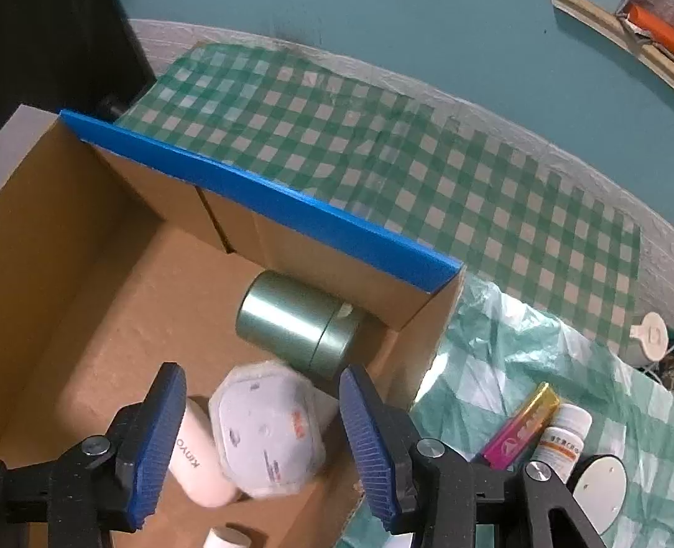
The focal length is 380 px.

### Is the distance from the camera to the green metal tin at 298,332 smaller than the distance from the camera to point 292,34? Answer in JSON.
{"result": true}

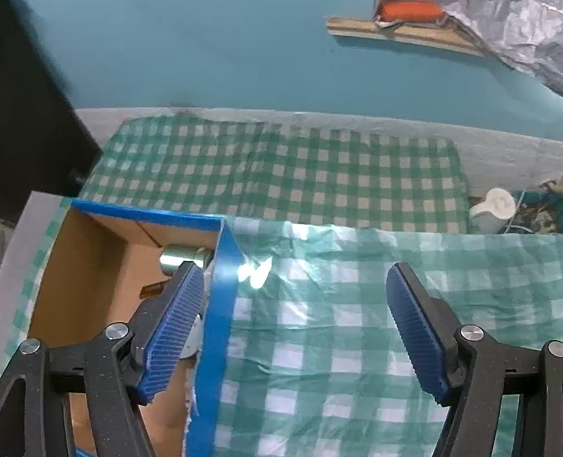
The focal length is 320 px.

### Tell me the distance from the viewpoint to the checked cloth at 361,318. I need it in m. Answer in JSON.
{"result_m": 0.376}

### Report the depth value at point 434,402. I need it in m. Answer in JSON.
{"result_m": 0.316}

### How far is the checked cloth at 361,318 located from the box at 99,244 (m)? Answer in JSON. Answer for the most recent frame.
{"result_m": 0.373}

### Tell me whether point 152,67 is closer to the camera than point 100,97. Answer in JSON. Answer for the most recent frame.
{"result": true}

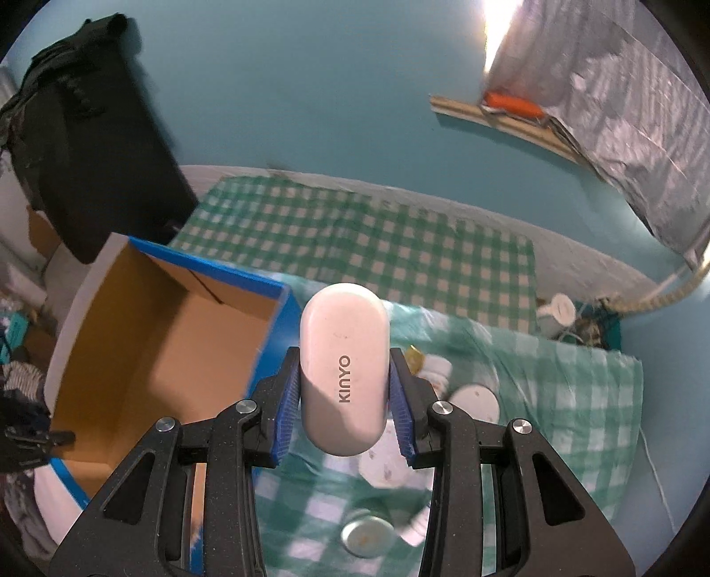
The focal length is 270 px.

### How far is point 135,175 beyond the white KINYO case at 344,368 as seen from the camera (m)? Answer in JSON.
{"result_m": 0.668}

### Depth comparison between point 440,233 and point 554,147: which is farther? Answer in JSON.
{"result": "point 440,233"}

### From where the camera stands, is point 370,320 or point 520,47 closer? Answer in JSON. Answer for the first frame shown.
{"result": "point 370,320"}

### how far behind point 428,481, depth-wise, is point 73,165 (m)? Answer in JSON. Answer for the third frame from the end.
{"result_m": 0.111}

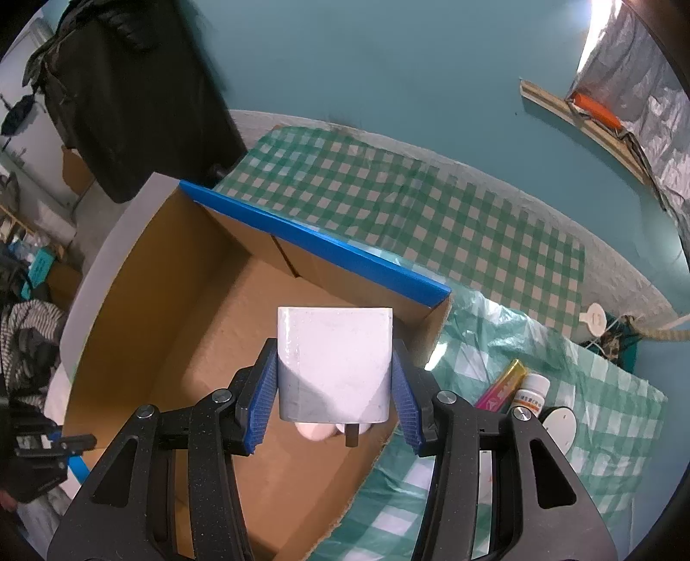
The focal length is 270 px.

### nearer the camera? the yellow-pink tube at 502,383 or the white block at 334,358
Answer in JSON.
{"result": "white block"}

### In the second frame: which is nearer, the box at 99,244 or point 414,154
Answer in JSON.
{"result": "box at 99,244"}

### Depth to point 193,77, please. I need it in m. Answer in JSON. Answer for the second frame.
{"result_m": 0.842}

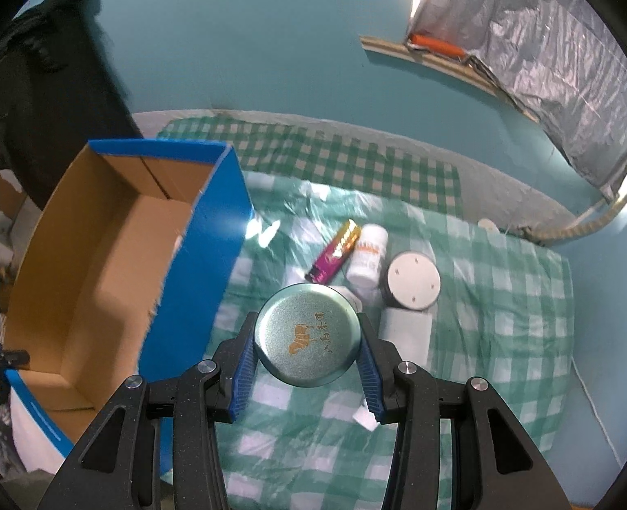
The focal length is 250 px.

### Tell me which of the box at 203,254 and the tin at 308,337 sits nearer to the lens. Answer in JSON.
{"result": "tin"}

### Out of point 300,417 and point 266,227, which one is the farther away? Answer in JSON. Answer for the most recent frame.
{"result": "point 266,227"}

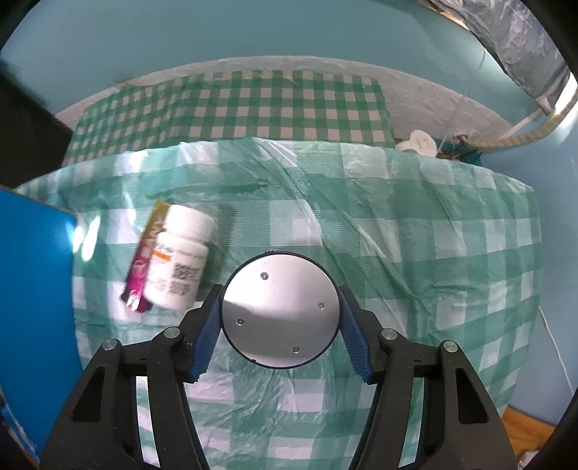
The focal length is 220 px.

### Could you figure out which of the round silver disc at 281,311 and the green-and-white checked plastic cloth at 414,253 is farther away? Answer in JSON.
{"result": "green-and-white checked plastic cloth"}

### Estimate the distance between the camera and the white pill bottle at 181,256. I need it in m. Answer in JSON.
{"result_m": 0.108}

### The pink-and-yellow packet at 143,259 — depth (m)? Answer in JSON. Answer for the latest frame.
{"result_m": 0.127}

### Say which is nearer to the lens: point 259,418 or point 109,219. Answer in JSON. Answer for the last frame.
{"result": "point 259,418"}

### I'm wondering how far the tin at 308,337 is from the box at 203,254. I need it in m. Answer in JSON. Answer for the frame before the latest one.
{"result_m": 0.120}

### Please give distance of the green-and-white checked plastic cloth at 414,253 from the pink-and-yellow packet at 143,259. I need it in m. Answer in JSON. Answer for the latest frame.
{"result_m": 0.184}

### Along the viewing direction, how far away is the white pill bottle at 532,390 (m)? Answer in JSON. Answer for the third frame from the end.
{"result_m": 0.168}

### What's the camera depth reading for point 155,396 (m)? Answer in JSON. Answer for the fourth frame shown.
{"result_m": 0.229}

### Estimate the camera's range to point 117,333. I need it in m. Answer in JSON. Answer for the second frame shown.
{"result_m": 0.079}

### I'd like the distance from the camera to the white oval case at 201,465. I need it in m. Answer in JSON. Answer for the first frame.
{"result_m": 0.178}

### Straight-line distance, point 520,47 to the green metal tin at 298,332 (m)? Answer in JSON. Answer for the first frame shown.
{"result_m": 0.618}

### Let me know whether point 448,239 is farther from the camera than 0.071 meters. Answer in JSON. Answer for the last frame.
{"result": true}

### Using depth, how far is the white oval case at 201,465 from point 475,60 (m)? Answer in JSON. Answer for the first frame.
{"result_m": 0.711}

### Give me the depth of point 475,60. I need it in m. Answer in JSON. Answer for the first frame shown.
{"result_m": 0.582}

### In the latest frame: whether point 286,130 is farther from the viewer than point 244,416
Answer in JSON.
{"result": true}

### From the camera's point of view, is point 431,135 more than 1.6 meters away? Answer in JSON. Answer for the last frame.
{"result": false}

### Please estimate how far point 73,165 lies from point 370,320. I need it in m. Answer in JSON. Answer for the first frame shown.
{"result_m": 0.200}

